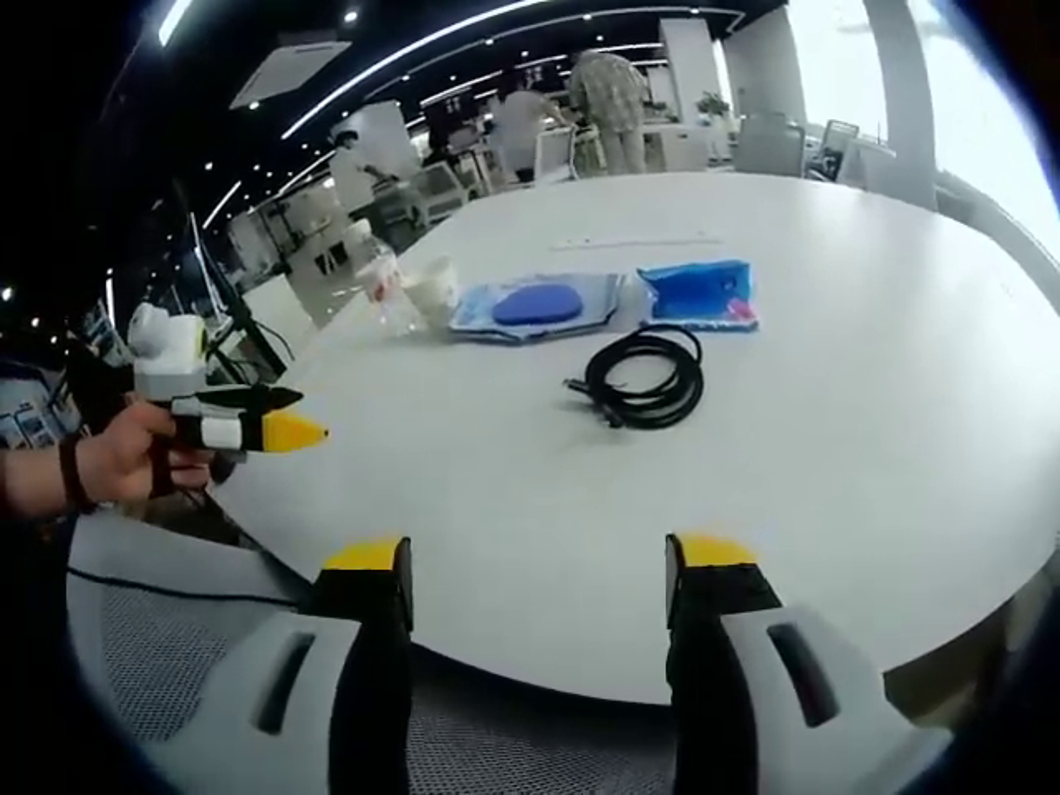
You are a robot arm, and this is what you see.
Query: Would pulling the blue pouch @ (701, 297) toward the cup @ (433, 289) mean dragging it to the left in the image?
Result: yes
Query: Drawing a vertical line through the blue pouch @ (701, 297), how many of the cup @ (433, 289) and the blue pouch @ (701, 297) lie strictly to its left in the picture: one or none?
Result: one
